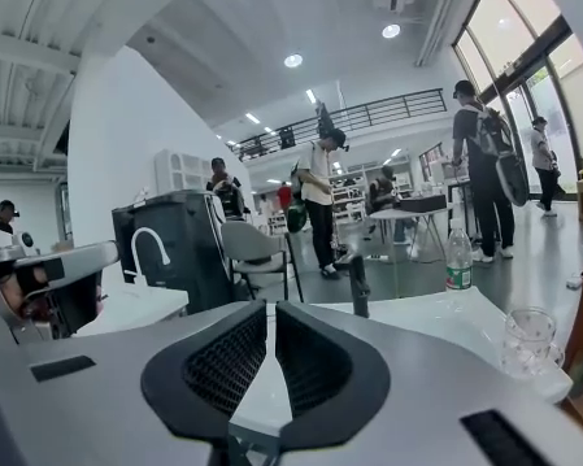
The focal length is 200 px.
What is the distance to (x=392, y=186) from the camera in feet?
8.867

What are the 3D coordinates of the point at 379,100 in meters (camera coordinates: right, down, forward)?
(2.675, -3.748, 4.724)

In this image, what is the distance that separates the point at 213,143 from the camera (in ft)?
11.206

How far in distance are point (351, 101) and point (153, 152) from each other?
216.10 inches

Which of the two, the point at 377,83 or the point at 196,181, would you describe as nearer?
the point at 196,181

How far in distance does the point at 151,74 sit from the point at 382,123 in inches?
218.04

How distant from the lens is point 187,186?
2.492 meters

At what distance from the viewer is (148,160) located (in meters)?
2.073

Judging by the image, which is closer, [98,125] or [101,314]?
[101,314]

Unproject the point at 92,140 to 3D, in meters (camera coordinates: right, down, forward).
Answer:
(-2.113, -0.915, 1.333)

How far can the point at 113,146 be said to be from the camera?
1.586 m

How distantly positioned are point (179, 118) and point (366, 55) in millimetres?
5502

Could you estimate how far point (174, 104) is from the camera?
2470 millimetres

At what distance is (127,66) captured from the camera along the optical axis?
157.6 centimetres

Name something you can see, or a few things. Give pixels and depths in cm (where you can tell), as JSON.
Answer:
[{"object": "glass", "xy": [529, 340]}, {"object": "bottle", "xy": [457, 261]}, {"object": "faucet", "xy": [360, 288], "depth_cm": 48.3}]

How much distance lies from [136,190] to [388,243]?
11.487 ft

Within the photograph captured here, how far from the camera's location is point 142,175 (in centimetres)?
198.2

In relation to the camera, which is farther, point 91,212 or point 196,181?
point 196,181
